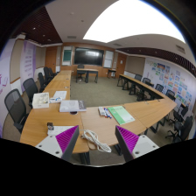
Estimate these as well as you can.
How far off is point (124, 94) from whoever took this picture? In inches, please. 138 in
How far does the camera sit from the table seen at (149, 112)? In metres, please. 0.90 m
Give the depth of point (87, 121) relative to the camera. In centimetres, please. 65 cm
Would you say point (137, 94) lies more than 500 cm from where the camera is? no
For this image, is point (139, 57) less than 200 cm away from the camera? no
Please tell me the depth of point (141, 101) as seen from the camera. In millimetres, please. 3102 mm
